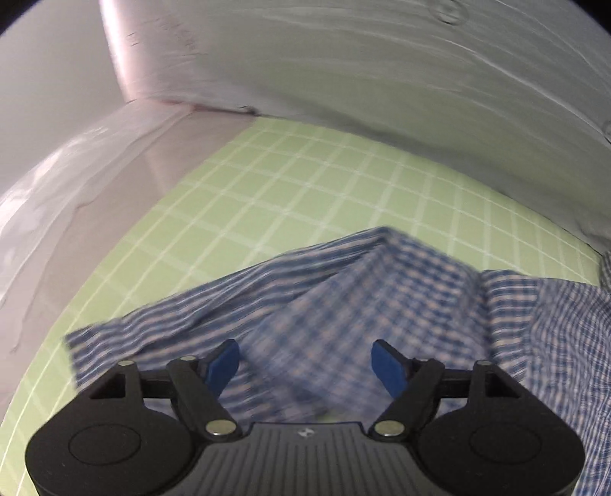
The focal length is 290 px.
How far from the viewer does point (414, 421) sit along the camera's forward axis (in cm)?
6.0

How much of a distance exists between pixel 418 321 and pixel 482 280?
0.258 feet

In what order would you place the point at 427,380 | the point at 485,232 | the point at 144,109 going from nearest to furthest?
the point at 427,380
the point at 485,232
the point at 144,109

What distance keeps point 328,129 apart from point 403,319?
0.934 feet

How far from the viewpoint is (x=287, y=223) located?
25.2 centimetres

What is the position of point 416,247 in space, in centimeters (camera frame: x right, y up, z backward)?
(9.2, 2.0, -21.8)

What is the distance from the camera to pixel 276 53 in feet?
0.902

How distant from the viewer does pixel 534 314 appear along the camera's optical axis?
0.180m

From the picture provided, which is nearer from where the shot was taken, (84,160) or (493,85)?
(493,85)

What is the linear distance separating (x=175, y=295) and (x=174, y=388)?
0.458 ft

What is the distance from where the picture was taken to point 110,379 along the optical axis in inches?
2.86

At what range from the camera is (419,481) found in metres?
0.040

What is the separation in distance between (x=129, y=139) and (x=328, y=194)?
344mm

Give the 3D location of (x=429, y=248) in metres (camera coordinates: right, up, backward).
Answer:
(0.103, 0.019, -0.217)

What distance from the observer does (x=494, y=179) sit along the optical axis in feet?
0.899

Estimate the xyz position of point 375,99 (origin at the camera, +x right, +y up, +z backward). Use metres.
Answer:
(0.083, 0.198, -0.274)

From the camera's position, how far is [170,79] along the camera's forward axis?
1.287ft

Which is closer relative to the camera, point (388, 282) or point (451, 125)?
point (388, 282)

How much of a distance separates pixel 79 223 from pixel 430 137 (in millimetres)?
437

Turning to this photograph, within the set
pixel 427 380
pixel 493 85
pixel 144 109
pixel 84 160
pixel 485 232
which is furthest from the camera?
pixel 144 109

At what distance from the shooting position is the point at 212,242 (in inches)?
9.48

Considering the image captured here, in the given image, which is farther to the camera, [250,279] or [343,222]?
[343,222]

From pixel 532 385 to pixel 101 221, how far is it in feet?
1.471
